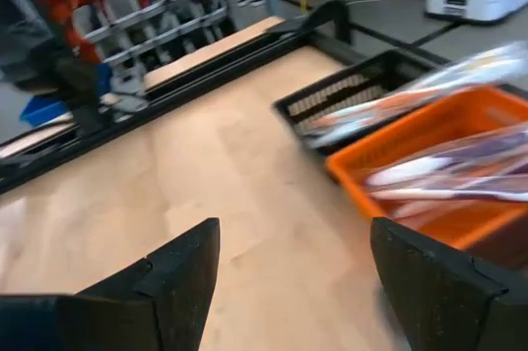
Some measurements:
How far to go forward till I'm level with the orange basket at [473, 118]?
About 0.179 meters

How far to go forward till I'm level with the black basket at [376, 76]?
About 0.278 meters

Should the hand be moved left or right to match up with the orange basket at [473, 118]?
Right

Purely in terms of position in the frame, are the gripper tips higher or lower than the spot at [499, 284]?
Higher

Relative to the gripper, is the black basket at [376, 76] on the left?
No

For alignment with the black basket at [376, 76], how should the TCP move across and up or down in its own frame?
Right 0.116 meters, up 0.035 meters

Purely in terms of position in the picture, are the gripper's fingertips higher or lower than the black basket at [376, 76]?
Lower

